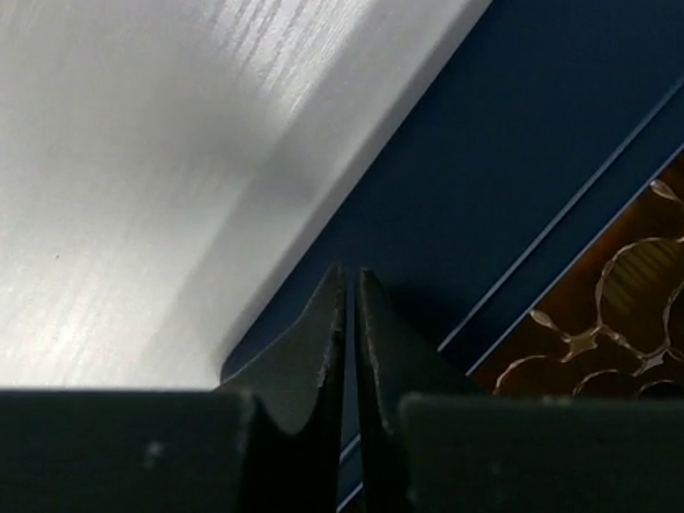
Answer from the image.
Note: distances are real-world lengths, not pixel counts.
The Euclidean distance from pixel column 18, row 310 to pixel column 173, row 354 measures 4.4 centimeters.
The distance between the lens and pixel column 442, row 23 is 14.2 centimeters.
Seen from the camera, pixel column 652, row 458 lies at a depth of 3.3 centimeters.
